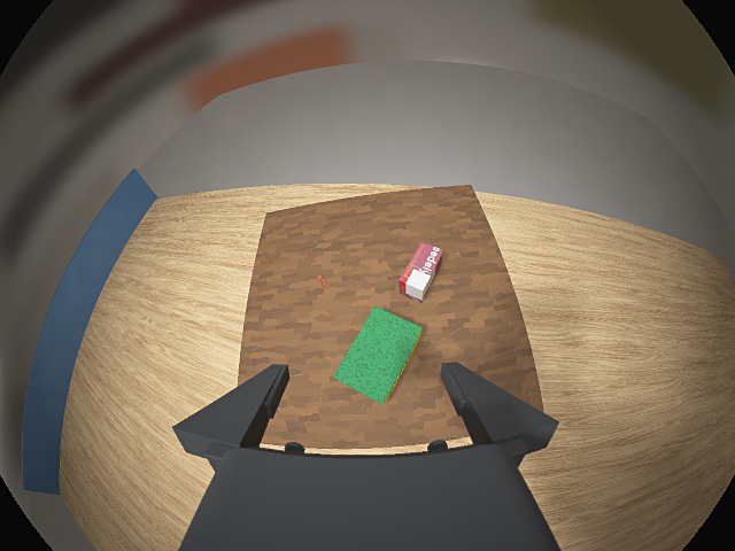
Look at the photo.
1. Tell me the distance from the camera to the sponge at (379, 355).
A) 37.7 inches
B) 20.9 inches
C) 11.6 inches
C
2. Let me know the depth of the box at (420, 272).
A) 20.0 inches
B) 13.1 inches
B
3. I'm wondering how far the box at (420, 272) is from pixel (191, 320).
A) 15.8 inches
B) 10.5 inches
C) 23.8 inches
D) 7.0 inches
A
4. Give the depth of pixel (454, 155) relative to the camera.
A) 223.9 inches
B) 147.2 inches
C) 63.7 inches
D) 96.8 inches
C
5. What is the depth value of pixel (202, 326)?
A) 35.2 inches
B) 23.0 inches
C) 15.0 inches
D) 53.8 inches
C
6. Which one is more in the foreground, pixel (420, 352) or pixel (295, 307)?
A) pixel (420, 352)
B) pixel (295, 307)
A
